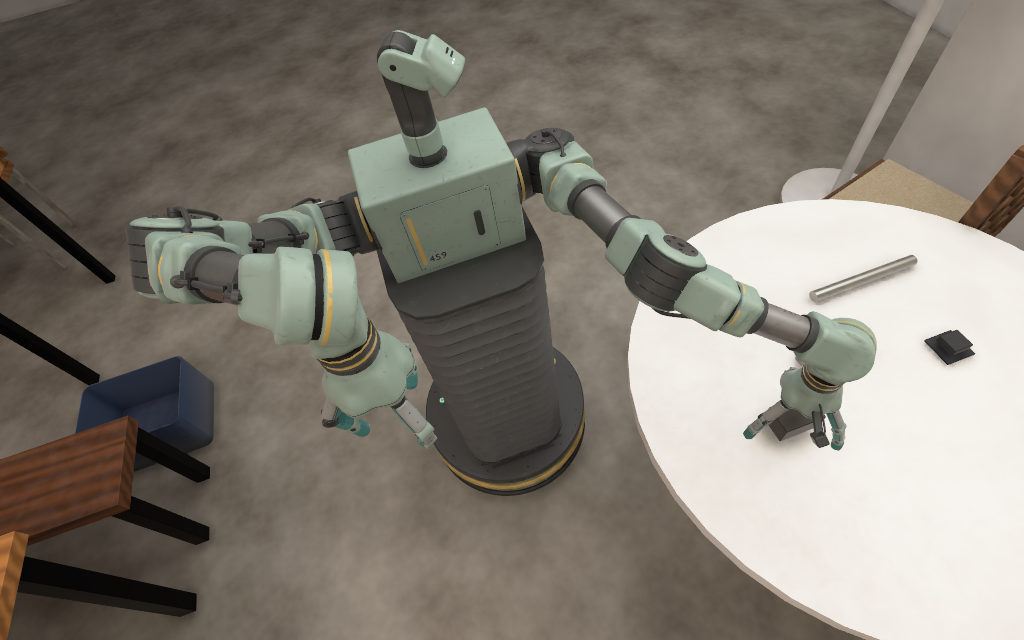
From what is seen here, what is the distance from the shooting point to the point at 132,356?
2.422 meters

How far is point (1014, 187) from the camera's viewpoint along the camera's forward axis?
1.257 meters

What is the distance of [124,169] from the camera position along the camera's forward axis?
3.294 metres

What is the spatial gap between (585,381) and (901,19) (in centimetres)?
315.1

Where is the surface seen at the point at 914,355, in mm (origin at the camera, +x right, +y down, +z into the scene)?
(911, 80, 1180)

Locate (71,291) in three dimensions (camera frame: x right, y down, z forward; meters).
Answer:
(-2.296, -0.149, 2.720)

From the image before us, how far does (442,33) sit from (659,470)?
3.672m

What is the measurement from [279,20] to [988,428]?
501.6cm

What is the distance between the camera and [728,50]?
3223 millimetres

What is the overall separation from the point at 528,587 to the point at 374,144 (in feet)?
4.648

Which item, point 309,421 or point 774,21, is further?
point 774,21

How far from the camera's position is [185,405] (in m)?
2.006

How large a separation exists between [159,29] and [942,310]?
5.654 metres

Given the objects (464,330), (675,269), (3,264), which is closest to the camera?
(675,269)

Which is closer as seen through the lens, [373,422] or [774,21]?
[373,422]

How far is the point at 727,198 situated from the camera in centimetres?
252.6

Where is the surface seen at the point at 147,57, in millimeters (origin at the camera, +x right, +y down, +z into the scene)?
(-2892, -2083, 4140)

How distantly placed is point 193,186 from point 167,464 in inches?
75.83

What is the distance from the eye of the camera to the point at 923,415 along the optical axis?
1.103 metres

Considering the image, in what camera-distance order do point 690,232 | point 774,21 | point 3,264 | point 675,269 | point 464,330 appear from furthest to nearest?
point 774,21
point 3,264
point 690,232
point 464,330
point 675,269

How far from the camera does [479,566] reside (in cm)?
173.0

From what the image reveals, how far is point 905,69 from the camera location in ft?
6.128

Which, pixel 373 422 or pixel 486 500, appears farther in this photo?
pixel 373 422
